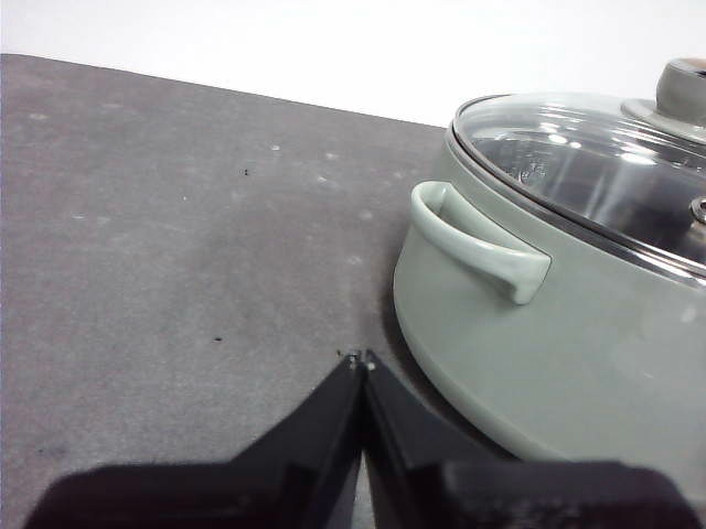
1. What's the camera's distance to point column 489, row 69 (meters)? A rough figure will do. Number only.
0.77
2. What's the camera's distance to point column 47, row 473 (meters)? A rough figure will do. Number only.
0.22
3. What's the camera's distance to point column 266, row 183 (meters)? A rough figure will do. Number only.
0.49
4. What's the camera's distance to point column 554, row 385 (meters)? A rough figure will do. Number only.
0.23
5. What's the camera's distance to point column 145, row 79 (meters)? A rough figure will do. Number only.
0.67
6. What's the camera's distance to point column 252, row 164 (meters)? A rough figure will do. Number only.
0.52
